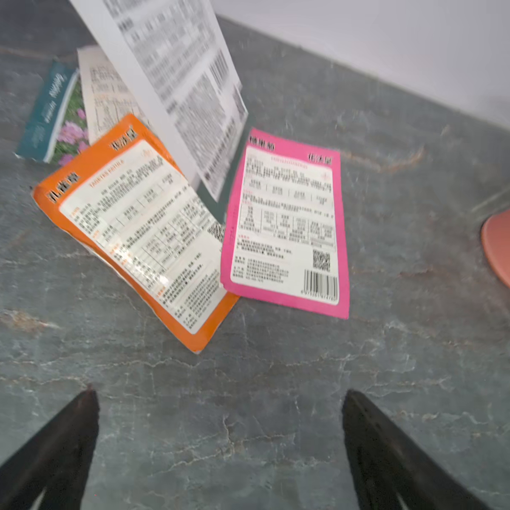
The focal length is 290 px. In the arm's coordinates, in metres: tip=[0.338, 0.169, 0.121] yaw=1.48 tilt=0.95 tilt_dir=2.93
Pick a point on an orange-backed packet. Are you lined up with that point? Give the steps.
Orange-backed packet: at (120, 197)
Spot straight below the gripper: (192, 409)
Error right in the picture ≈ -0.066 m
Error up in the picture ≈ 0.143 m
Picture right, in the arm's axes = (cos(yaw), sin(yaw)) = (cos(1.48), sin(1.48)) = (0.091, 0.996)
Picture up, in the arm's axes = (-sin(yaw), cos(yaw)) = (-0.996, 0.091)
Move = error right · picture right + error up · picture up = -0.066 · (0.091, 0.996) + 0.143 · (-0.996, 0.091) = (-0.148, -0.053) m
Goal = tip + move = (0.338, 0.169) + (-0.148, -0.053) = (0.190, 0.116) m
Distance to move = √((-0.148)² + (-0.053)²) = 0.157 m
Lined up (within 0.02 m)? 0.157 ≥ 0.02, so no
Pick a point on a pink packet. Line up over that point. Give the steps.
Pink packet: at (284, 262)
Spot straight below the gripper: (192, 409)
Error right in the picture ≈ 0.075 m
Error up in the picture ≈ 0.104 m
Picture right, in the arm's axes = (cos(yaw), sin(yaw)) = (cos(1.48), sin(1.48)) = (0.091, 0.996)
Picture up, in the arm's axes = (-sin(yaw), cos(yaw)) = (-0.996, 0.091)
Move = error right · picture right + error up · picture up = 0.075 · (0.091, 0.996) + 0.104 · (-0.996, 0.091) = (-0.097, 0.084) m
Goal = tip + move = (0.338, 0.169) + (-0.097, 0.084) = (0.241, 0.253) m
Distance to move = √((-0.097)² + 0.084²) = 0.128 m
Lined up before the move (within 0.02 m)? 0.128 ≥ 0.02, so no
